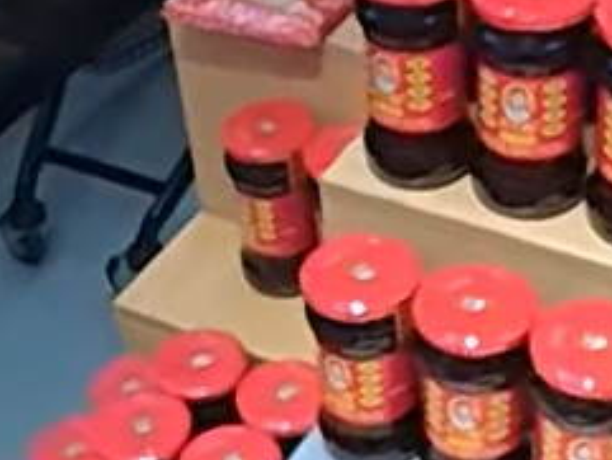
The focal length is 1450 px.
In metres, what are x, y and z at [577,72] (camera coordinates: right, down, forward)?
(0.143, -0.083, 0.762)

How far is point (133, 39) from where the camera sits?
111.35 inches

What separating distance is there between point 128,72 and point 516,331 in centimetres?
219.5

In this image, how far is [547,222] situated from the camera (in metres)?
0.833

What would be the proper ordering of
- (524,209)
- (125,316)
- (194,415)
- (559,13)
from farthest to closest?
(125,316), (194,415), (524,209), (559,13)

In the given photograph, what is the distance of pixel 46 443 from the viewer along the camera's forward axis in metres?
1.031

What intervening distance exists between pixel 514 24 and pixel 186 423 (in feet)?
1.236

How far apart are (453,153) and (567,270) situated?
0.094 metres

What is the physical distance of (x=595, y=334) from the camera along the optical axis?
754mm

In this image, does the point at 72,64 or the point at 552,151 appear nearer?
the point at 552,151

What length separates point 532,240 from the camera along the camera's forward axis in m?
0.824

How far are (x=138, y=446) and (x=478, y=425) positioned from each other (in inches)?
10.51

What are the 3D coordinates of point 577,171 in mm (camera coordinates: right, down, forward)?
(150, -32, 800)

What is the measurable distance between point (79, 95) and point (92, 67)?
0.070m

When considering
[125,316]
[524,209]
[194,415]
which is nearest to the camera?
[524,209]

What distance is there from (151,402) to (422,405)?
0.250 metres

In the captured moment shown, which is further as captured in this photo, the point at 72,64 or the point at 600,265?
the point at 72,64

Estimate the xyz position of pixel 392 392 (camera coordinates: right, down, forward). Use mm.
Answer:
(50, 94, 836)

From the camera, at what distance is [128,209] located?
2.537m

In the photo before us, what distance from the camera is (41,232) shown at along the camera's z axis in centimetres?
261.1

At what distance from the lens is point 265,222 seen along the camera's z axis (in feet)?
3.429

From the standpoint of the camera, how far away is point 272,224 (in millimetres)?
1046

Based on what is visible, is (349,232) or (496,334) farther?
(349,232)
